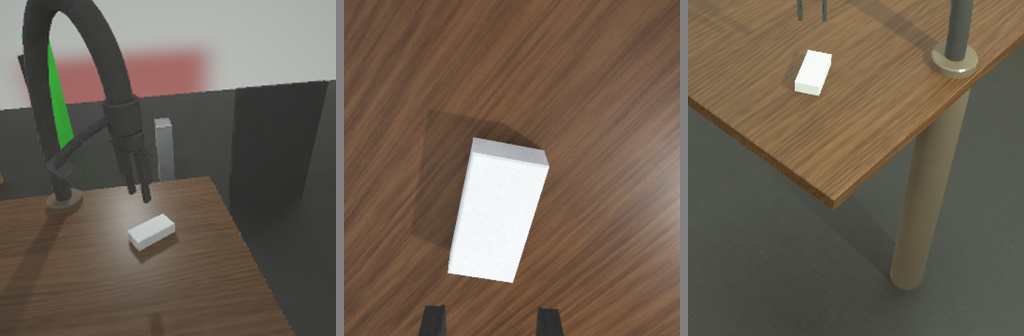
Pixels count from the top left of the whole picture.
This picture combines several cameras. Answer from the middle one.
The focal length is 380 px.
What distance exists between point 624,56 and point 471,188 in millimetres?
115

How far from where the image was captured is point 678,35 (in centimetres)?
21.5

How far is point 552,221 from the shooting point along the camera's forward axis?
0.267m

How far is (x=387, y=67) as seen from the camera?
211mm

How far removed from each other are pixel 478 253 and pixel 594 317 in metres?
0.131

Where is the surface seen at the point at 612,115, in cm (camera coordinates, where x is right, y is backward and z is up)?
(6.0, -23.4, 3.2)

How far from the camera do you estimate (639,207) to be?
267mm

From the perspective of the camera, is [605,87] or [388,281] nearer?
[605,87]

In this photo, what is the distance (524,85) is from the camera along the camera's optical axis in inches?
8.72

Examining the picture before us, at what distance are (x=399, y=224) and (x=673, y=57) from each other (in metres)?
0.202

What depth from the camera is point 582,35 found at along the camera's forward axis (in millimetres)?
211

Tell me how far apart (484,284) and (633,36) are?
0.199 metres

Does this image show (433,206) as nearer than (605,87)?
No

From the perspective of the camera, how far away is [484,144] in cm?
22.7

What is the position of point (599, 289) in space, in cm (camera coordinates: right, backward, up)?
(6.7, -30.0, -9.5)

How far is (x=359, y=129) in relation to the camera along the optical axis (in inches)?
8.91
